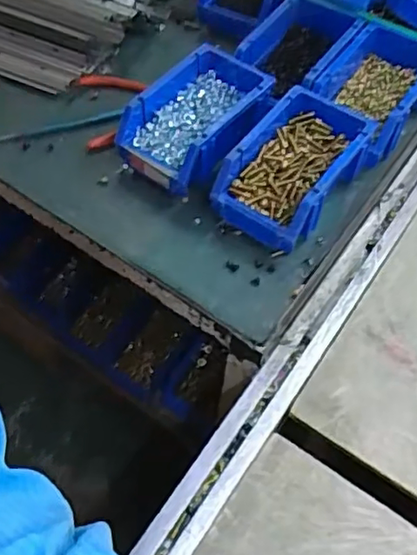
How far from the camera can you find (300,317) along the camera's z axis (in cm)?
57.0

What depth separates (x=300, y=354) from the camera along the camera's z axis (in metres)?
0.556

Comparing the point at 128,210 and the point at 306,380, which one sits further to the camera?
the point at 128,210

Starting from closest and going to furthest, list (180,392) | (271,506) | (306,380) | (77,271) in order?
1. (271,506)
2. (306,380)
3. (180,392)
4. (77,271)

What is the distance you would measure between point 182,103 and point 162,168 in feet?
0.297

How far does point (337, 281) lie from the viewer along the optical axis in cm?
59.7

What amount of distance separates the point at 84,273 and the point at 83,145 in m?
0.383

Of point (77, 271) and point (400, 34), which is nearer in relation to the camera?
point (400, 34)

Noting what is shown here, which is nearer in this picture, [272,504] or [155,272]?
[272,504]

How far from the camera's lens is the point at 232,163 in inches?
22.58

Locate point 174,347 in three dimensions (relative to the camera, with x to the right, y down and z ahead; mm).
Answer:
(-57, 116, 949)

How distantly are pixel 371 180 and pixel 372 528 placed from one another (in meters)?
0.363

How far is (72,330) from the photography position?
3.339 ft

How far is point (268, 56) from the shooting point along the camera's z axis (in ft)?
2.350

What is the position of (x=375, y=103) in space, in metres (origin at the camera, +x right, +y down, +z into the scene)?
(0.191, -0.200, 0.662)

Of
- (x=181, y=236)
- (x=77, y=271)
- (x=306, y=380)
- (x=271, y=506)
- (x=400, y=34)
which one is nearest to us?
(x=271, y=506)

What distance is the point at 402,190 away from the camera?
2.184 ft

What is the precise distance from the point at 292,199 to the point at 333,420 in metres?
0.218

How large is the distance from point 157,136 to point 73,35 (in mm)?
226

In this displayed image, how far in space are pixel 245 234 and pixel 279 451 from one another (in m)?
0.221

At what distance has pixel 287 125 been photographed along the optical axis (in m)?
0.619

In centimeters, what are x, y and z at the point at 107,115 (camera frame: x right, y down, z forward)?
(-12.3, -19.8, 69.1)

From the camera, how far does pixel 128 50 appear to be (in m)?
0.781
